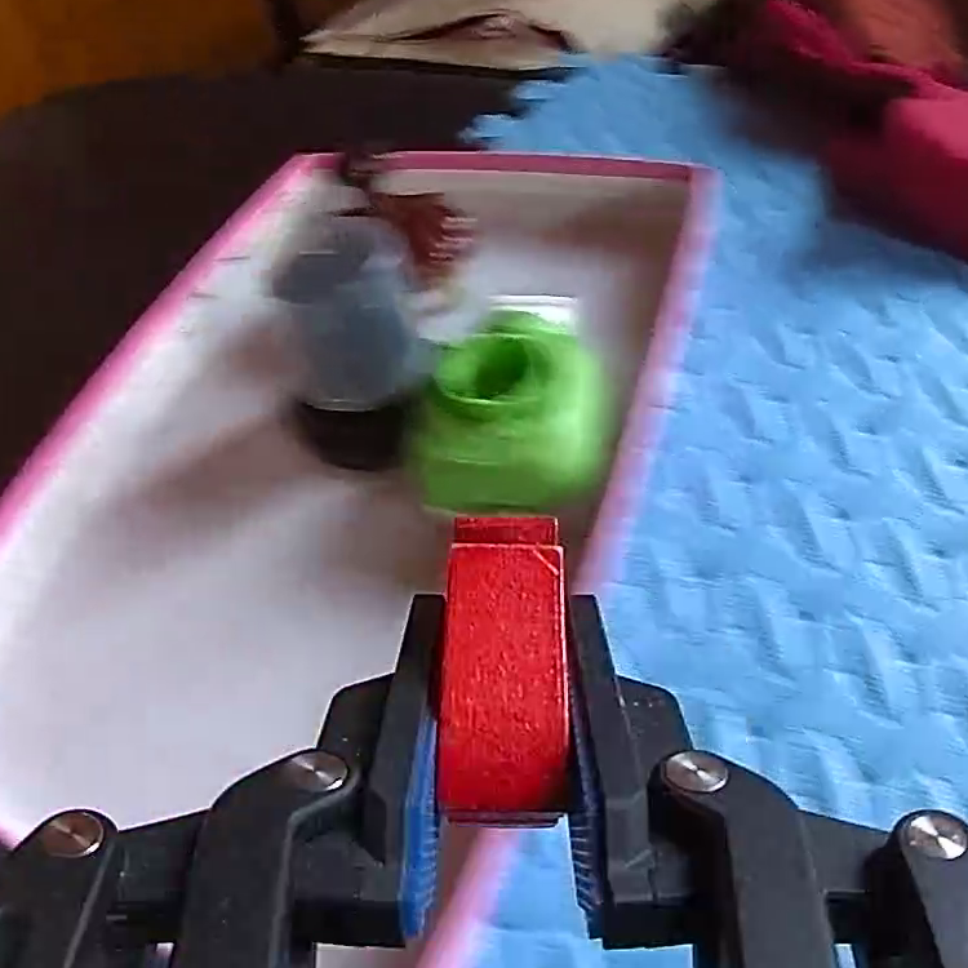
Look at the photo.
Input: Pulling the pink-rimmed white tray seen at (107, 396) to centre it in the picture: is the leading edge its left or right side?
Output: right
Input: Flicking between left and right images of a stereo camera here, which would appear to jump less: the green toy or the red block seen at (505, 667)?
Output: the green toy
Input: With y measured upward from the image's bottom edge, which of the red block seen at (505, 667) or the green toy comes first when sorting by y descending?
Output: the green toy
